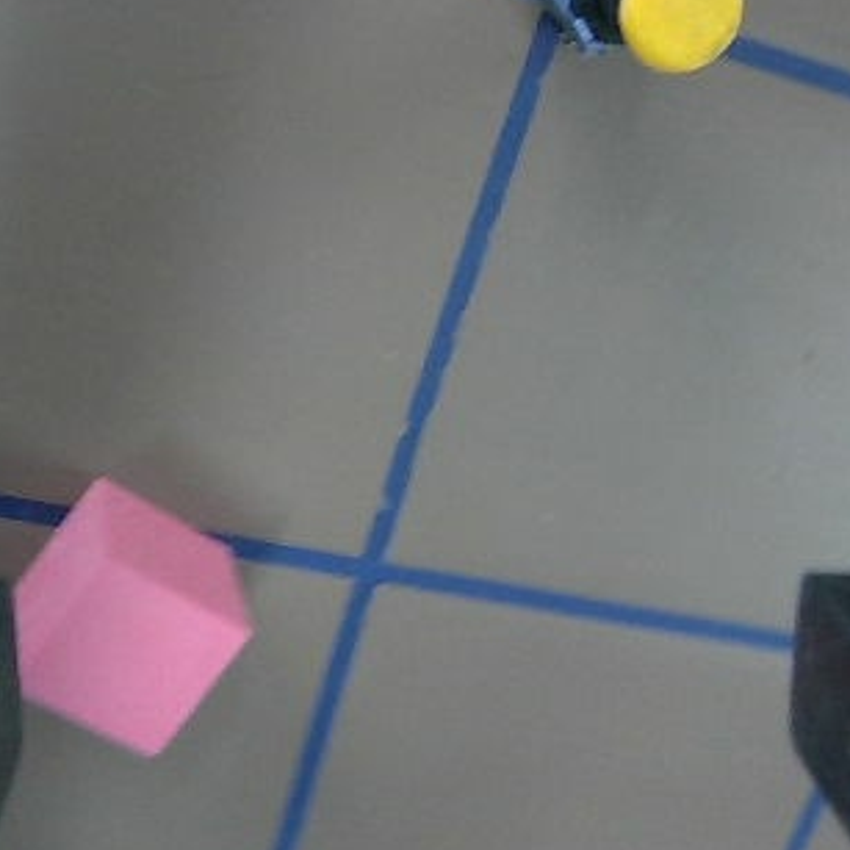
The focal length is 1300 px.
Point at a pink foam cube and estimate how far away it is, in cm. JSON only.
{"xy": [131, 604], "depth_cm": 43.5}
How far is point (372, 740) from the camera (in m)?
0.542
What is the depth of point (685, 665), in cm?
55.9
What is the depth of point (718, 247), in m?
0.497
